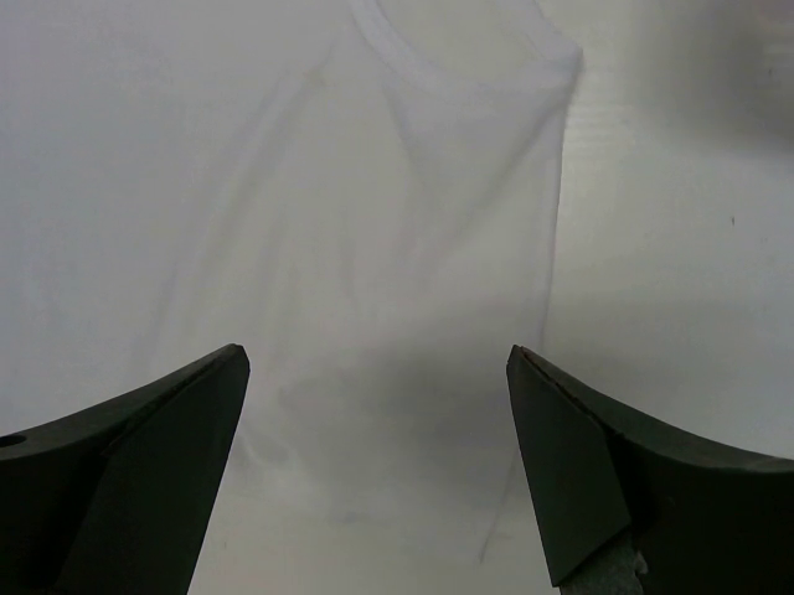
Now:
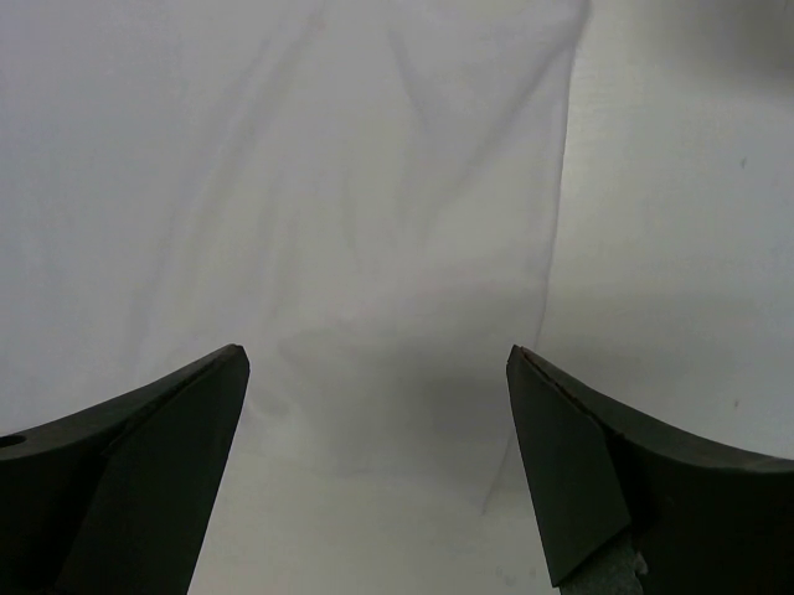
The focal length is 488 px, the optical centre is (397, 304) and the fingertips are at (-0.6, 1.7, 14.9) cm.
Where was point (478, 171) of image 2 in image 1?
[476, 220]
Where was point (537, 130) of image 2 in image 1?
[533, 183]
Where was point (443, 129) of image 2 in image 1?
[441, 181]
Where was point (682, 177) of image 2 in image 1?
[674, 230]
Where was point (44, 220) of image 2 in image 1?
[46, 261]
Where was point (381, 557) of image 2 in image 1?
out of view
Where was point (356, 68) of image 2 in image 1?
[356, 124]
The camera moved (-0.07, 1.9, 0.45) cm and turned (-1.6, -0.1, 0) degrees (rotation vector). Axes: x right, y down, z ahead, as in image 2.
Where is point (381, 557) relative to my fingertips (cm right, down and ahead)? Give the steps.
Match in image 1: out of view, so can't triangulate
Estimated depth ≈ 28.7 cm
Right of the camera = (x − centre x) × depth ÷ focal length = (381 − 397) × 28.7 ÷ 488 = -0.9 cm
Down from the camera = (y − centre y) × depth ÷ focal length = (557 − 304) × 28.7 ÷ 488 = 14.9 cm
Offset = (right, down, depth) − fingertips = (-0.9, 14.9, 28.7) − (-0.6, 1.7, 14.9) = (-0.3, 13.2, 13.8) cm
Between the fingers? no
